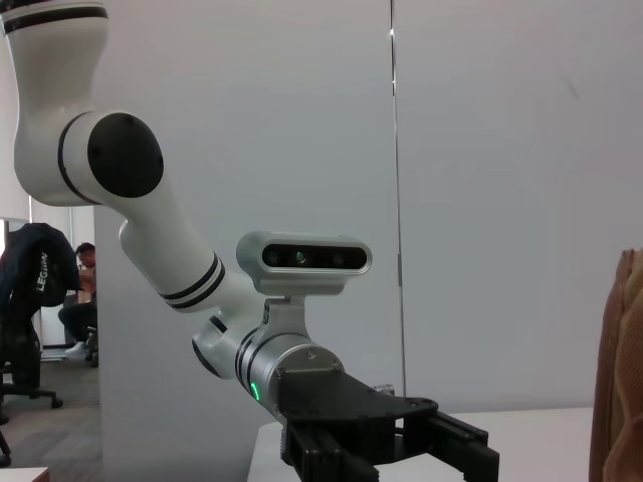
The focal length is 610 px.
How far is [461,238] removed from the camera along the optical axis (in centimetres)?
80.9

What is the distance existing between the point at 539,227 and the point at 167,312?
502 millimetres

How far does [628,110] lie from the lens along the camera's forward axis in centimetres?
80.8

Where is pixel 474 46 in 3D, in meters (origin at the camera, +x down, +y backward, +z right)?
(-0.258, -0.807, 0.193)

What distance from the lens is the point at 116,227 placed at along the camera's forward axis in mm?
796

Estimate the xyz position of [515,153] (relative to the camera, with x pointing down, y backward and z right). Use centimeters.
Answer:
(-11.8, -80.9, 24.8)

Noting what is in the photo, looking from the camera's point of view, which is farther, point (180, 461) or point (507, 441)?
point (180, 461)

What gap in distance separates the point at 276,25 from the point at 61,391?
318.6 centimetres

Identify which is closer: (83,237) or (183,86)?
(183,86)

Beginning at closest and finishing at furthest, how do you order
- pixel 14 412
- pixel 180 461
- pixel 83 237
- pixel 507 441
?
pixel 507 441 → pixel 180 461 → pixel 14 412 → pixel 83 237

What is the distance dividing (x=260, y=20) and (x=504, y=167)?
0.375 metres

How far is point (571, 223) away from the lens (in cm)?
80.9

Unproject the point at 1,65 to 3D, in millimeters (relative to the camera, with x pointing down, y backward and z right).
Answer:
(-1080, -3745, -1994)

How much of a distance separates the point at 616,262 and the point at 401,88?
365 mm

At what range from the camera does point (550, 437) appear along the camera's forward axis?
717 mm

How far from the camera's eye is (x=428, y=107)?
80.8 cm

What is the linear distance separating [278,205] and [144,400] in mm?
308

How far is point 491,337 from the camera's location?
2.656 feet

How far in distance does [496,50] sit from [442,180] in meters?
0.184

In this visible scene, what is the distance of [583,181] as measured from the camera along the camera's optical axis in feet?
2.653

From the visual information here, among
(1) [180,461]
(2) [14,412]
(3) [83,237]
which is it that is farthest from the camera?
(3) [83,237]

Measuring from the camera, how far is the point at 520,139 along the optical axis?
0.808 metres
